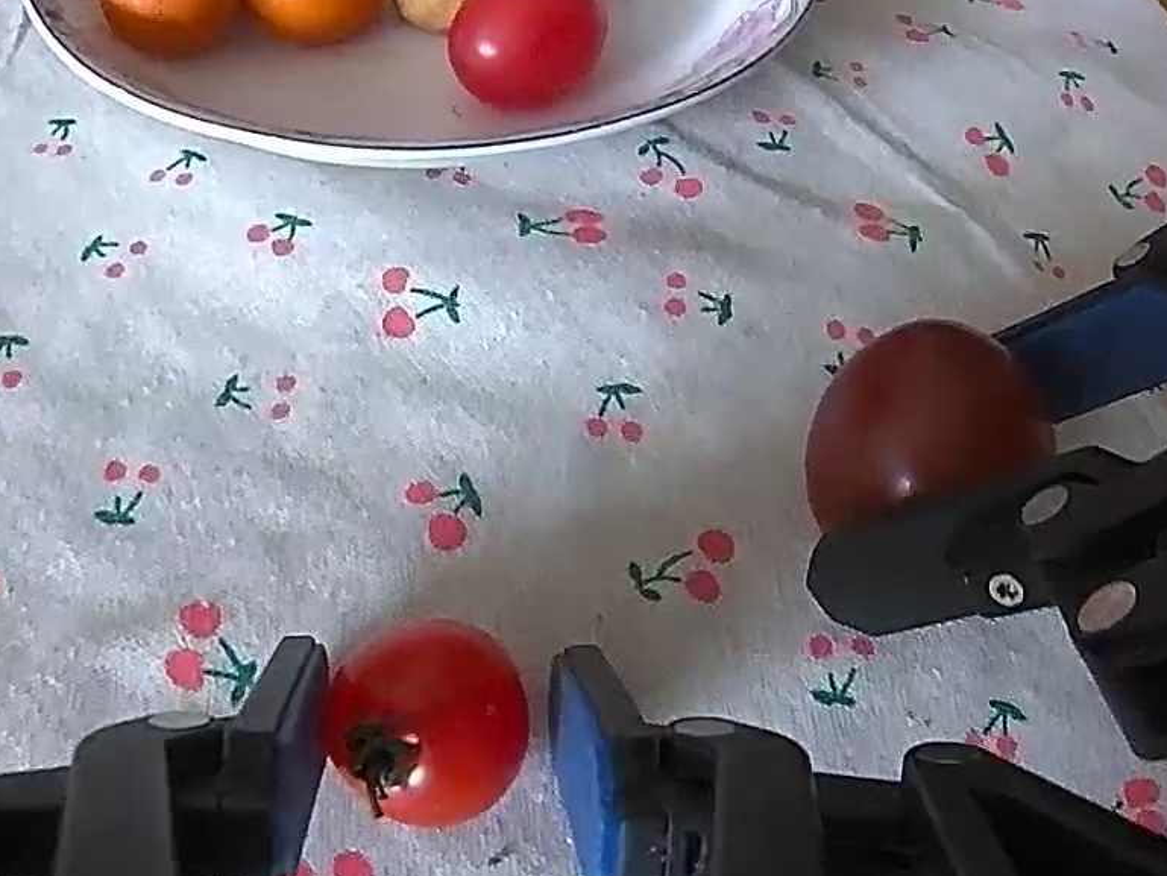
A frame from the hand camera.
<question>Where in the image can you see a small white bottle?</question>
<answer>Not found</answer>
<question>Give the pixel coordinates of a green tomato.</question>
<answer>Green tomato not found</answer>
